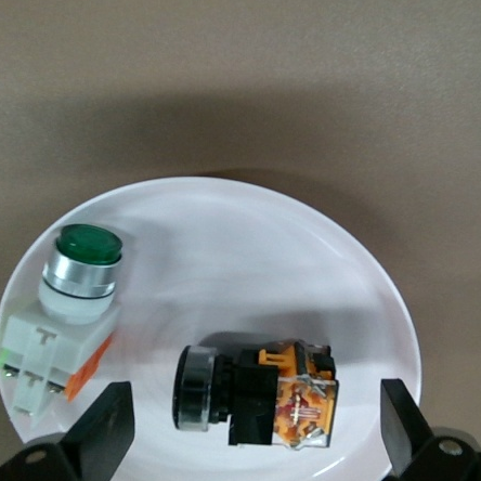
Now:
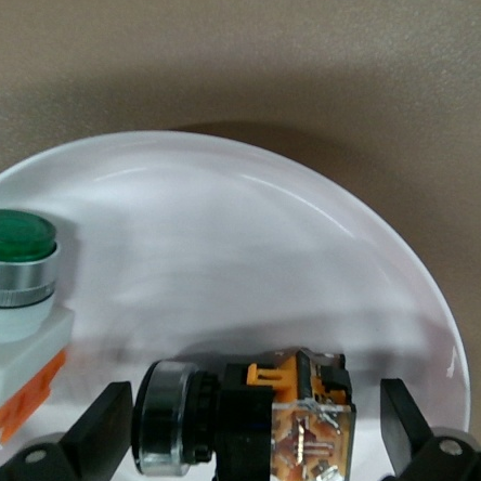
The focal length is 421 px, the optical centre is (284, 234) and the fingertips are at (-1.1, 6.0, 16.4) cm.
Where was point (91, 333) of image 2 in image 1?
[135, 321]
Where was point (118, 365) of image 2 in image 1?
[154, 348]
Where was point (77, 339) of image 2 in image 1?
[123, 326]
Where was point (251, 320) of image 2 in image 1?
[261, 316]
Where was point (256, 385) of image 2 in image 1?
[266, 364]
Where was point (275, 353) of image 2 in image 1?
[278, 343]
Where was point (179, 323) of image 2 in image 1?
[205, 316]
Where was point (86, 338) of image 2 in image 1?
[130, 325]
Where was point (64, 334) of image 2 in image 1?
[114, 321]
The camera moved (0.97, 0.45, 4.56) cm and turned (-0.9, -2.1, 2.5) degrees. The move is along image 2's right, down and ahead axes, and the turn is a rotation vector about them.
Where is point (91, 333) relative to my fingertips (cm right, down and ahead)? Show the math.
Same point in image 1: (135, 321)
Lens distortion: small
Corrected for the turn = (135, 321) rotated by (0.9, 2.1, -2.5) degrees = (156, 319)
Shift in x = 156 − 91 = 65 px
Pixels from centre = 156 − 284 = -128 px
Depth = (focal length × move right − pixels from centre × move ahead) ÷ shift = (421 × 0.97 − (-128) × 4.56) ÷ 65 = (408.37 − (-583.68)) ÷ 65 = 992.05 ÷ 65 = 15.3 cm
Right of the camera = (x − centre x) × depth ÷ focal length = (91 − 284) × 15.3 ÷ 421 = -7.0 cm
Down from the camera = (y − centre y) × depth ÷ focal length = (333 − 234) × 15.3 ÷ 421 = 3.6 cm
From the fingertips = (right, down, depth) − fingertips = (-7.0, 3.6, 15.3) − (-1.1, 6.0, 16.4) = (-5.9, -2.4, -1.1) cm
If I closed now, would that point be between the fingertips? no
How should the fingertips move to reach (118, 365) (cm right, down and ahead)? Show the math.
Same point in image 1: (154, 348)
Lens distortion: small
Corrected for the turn = (154, 348) rotated by (0.9, 2.1, -2.5) degrees = (176, 345)
Shift in x = 176 − 118 = 58 px
Pixels from centre = 176 − 284 = -108 px
Depth = (focal length × move right − pixels from centre × move ahead) ÷ shift = (421 × 0.97 − (-108) × 4.56) ÷ 58 = (408.37 − (-492.48)) ÷ 58 = 900.85 ÷ 58 = 15.5 cm
Right of the camera = (x − centre x) × depth ÷ focal length = (118 − 284) × 15.5 ÷ 421 = -6.1 cm
Down from the camera = (y − centre y) × depth ÷ focal length = (365 − 234) × 15.5 ÷ 421 = 4.8 cm
From the fingertips = (right, down, depth) − fingertips = (-6.1, 4.8, 15.5) − (-1.1, 6.0, 16.4) = (-5.0, -1.2, -0.9) cm
If I closed now, would that point be between the fingertips? no
